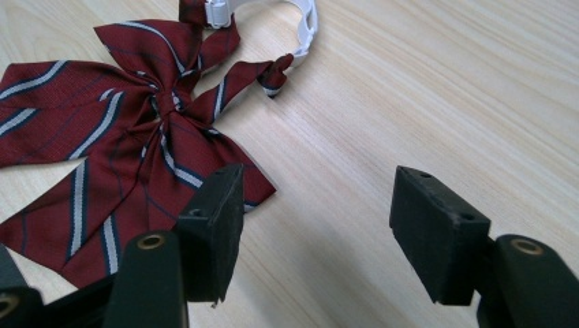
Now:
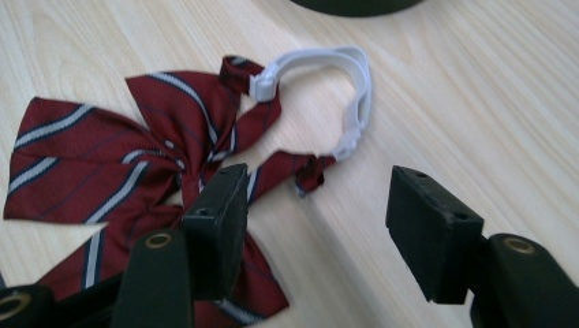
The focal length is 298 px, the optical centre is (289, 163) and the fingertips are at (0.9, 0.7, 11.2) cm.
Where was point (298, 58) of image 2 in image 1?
out of view
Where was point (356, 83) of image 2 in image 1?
[302, 7]
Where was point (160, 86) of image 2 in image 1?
[127, 31]
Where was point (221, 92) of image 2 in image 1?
[184, 30]
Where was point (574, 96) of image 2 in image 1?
out of view
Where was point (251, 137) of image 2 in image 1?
[216, 58]
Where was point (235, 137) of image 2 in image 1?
[201, 59]
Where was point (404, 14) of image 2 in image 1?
out of view
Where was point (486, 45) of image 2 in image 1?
out of view
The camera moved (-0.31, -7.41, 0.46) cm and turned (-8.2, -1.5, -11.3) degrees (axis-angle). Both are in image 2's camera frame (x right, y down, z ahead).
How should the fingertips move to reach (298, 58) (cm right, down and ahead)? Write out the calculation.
In image 1: out of view, so can't triangulate
Estimated depth ≈ 16.3 cm
Right of the camera = (x − centre x) × depth ÷ focal length = (298 − 289) × 16.3 ÷ 298 = 0.5 cm
Down from the camera = (y − centre y) × depth ÷ focal length = (58 − 163) × 16.3 ÷ 298 = -5.7 cm
Offset = (right, down, depth) − fingertips = (0.5, -5.7, 16.3) − (0.9, 0.7, 11.2) = (-0.4, -6.4, 5.1) cm
If I closed now, would that point be between the fingertips? no
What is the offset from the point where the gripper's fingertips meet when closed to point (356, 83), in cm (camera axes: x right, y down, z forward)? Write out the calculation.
In image 1: (302, 7)
Lens distortion: small
Without the rotation = (302, 7) rotated by (8.2, 1.5, 11.3) degrees = (349, -45)
Shift in y = -45 − 83 = -128 px
Pixels from centre = -45 − 163 = -208 px
Depth = (focal length × move down − pixels from centre × move ahead) ÷ shift = (298 × (-7.41) − (-208) × 0.46) ÷ (-128) = (-2208.18 − (-95.68)) ÷ (-128) = -2112.5 ÷ (-128) = 16.5 cm
Right of the camera = (x − centre x) × depth ÷ focal length = (356 − 289) × 16.5 ÷ 298 = 3.7 cm
Down from the camera = (y − centre y) × depth ÷ focal length = (83 − 163) × 16.5 ÷ 298 = -4.4 cm
Offset = (right, down, depth) − fingertips = (3.7, -4.4, 16.5) − (0.9, 0.7, 11.2) = (2.8, -5.1, 5.3) cm
If I closed now, would that point be between the fingertips? no
